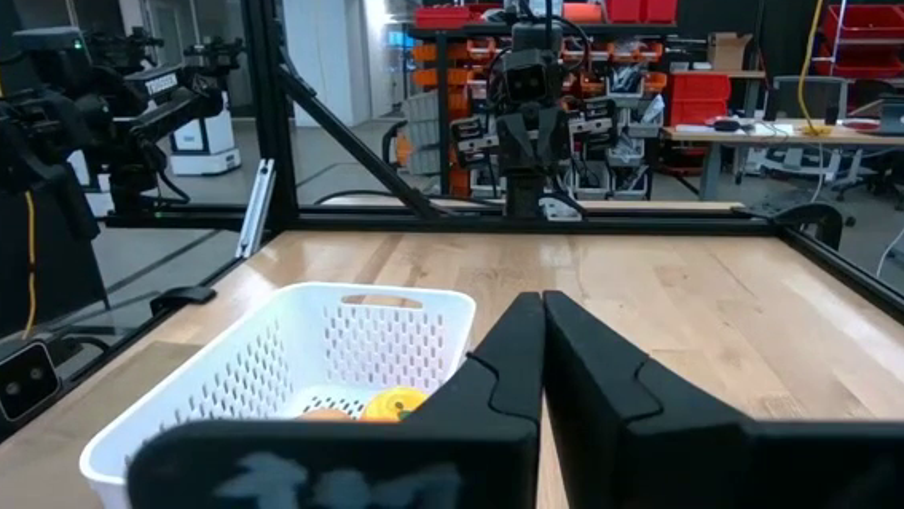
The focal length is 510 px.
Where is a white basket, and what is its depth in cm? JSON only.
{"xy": [318, 350], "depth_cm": 38.2}
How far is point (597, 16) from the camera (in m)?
2.123
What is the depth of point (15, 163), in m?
0.516
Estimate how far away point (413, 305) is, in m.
0.444
